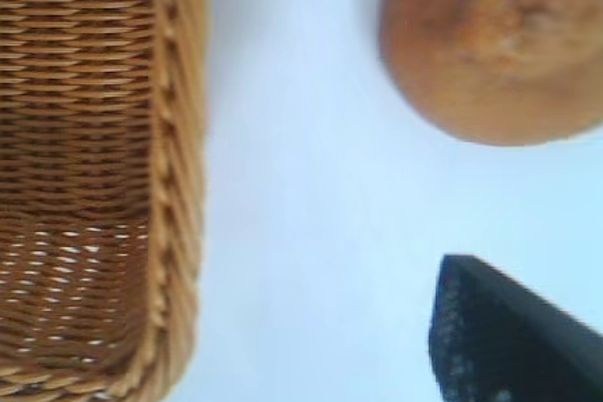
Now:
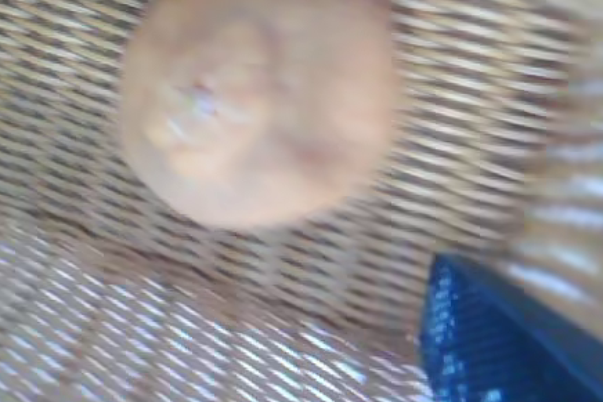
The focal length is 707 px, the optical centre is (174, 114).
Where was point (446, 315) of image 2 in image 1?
on the gripper
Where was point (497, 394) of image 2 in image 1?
on the gripper
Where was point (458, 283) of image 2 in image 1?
on the gripper
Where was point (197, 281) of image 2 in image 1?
out of view
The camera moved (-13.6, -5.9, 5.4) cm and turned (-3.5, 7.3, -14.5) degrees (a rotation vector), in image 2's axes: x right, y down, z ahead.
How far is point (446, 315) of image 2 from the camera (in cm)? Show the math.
In image 1: it moves with the camera, so can't triangulate
Depth by eye ~ 11.4 cm
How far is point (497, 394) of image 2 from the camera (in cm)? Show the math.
In image 1: it moves with the camera, so can't triangulate
Depth by eye ~ 9.9 cm
